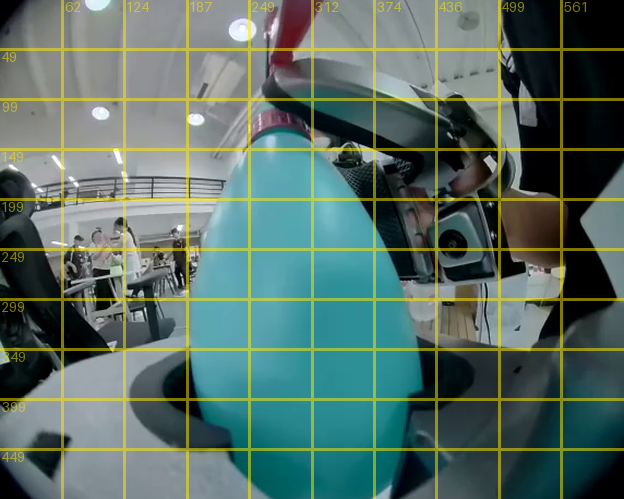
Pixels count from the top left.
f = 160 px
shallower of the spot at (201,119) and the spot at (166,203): The spot at (201,119).
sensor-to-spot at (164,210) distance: 13 ft.
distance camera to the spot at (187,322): 6 ft.
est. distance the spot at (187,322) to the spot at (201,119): 17 ft.
